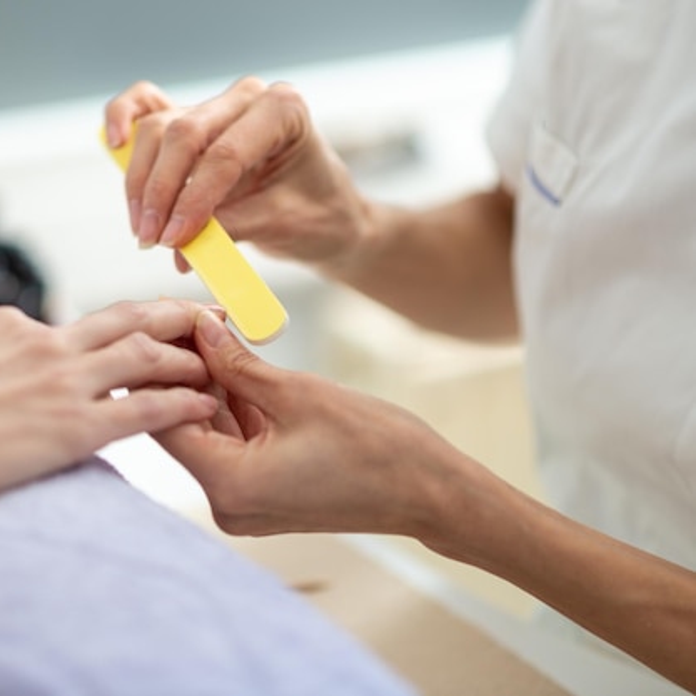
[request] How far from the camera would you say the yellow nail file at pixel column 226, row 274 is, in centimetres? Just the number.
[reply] 83.2
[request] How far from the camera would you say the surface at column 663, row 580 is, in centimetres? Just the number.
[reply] 80.4
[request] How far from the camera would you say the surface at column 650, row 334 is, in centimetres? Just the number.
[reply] 89.5
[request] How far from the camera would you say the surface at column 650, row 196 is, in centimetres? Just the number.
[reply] 89.5
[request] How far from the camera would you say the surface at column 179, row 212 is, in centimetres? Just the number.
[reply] 86.6
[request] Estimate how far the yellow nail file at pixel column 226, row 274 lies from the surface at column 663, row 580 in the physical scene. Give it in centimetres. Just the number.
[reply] 22.4
